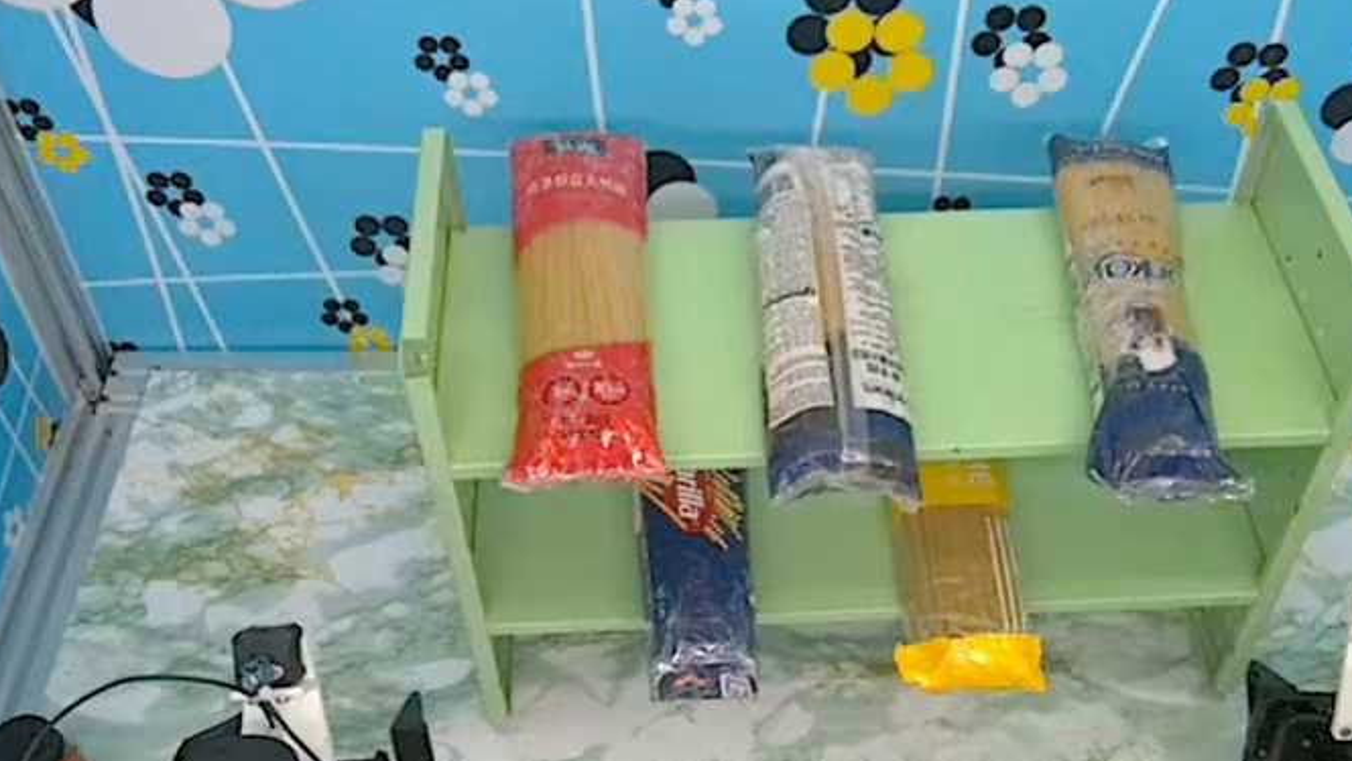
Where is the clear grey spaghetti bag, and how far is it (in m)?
(836, 397), 0.786 m
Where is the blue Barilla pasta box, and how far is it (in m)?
(700, 591), 0.875 m
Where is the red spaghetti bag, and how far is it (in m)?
(584, 387), 0.779 m
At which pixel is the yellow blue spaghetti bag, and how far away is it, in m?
(1155, 430), 0.762 m
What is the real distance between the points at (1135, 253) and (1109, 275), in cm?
2.3
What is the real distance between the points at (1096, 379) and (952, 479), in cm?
14.9
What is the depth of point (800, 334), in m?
0.81
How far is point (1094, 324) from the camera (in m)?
0.84
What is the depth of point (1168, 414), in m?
0.77
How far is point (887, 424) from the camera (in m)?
0.79
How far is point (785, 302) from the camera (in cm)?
83.3
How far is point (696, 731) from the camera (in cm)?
101.5
